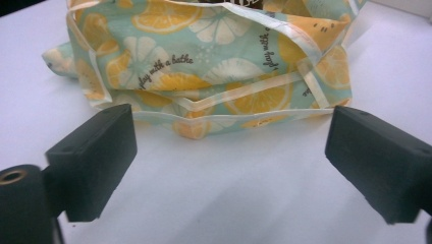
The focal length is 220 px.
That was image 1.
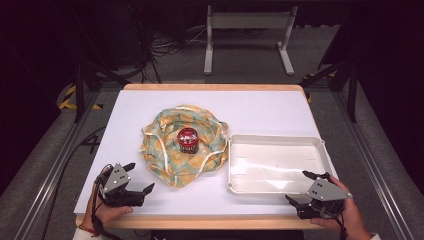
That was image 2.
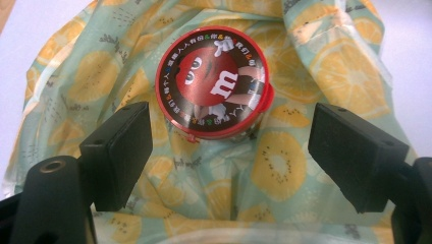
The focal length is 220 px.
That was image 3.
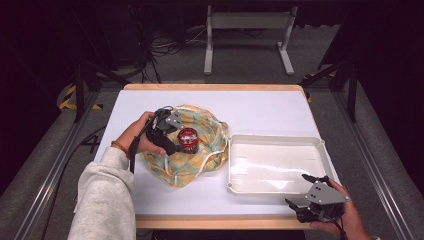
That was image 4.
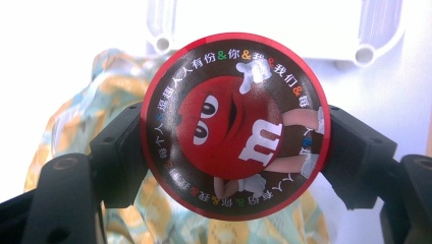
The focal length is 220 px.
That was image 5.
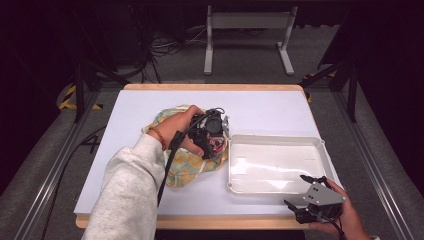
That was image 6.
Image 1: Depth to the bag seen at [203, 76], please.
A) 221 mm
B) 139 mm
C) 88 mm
B
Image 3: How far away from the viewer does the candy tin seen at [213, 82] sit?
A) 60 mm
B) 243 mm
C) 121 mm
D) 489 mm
C
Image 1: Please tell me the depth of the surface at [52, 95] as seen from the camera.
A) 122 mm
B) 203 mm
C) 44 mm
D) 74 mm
B
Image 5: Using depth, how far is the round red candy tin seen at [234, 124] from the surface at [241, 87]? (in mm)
13 mm.
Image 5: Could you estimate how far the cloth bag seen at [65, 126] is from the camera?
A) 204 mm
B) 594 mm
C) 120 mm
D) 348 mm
A
